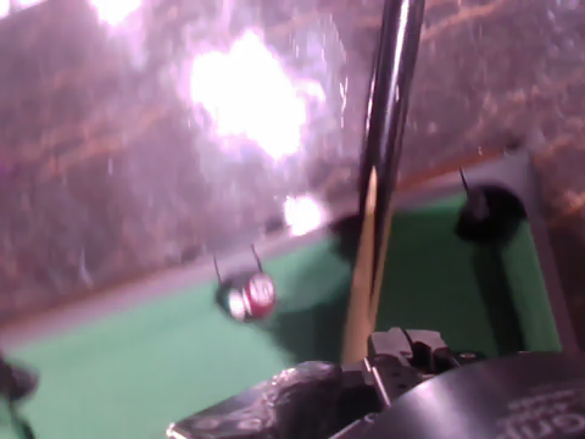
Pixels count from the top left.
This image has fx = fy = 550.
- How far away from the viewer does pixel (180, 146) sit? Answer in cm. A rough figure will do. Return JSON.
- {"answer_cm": 37}
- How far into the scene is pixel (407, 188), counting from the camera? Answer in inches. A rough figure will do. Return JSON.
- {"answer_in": 12}
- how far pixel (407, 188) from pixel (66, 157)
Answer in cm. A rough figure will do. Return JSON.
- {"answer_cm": 22}
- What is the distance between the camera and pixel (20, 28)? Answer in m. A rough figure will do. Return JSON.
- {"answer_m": 0.36}
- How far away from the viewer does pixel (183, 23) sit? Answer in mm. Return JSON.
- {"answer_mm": 360}
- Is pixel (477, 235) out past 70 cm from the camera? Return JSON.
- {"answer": false}
